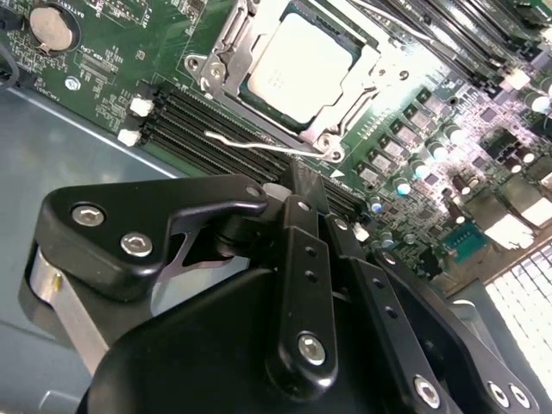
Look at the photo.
Input: Is the distance from the camera to the spot at <469, 55> smaller than the distance from the camera to the spot at <401, 172>?
Output: yes
Input: Please report the distance between the lens and the spot at <37, 313>.
Output: ~3.2 inches
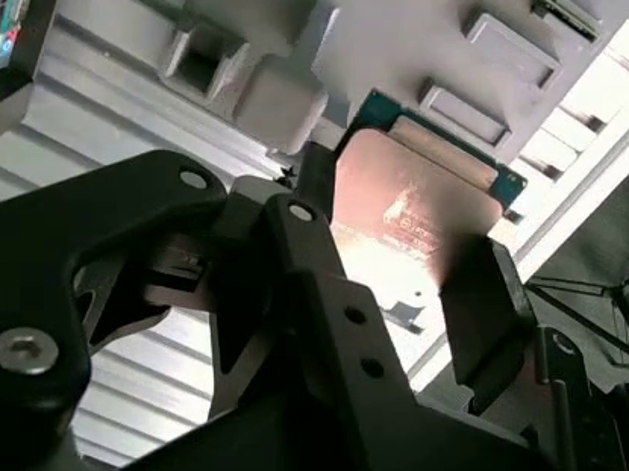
Input: Is the distance from the camera to the spot at <123, 202> smaller than the distance from the camera to the spot at <18, 333>?
Output: no
Input: Please report the distance between the lens and the spot at <228, 109>.
Output: ~15.0 inches
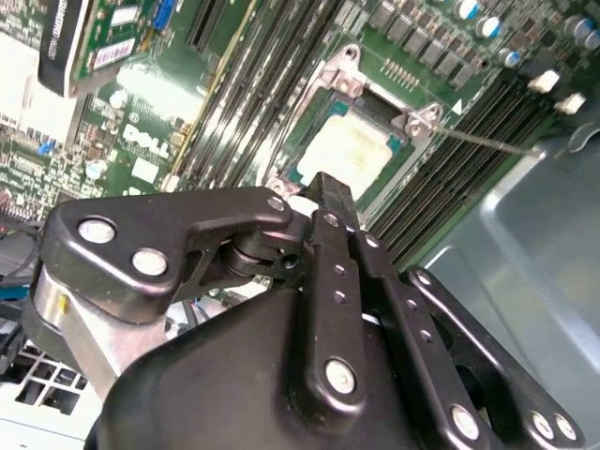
Input: Is the distance from the camera to the spot at <461, 120> smaller than the distance from the camera to the spot at <194, 247>?
Output: no
Input: Please report the distance between the lens and the spot at <312, 57>.
Output: ~7.3 inches
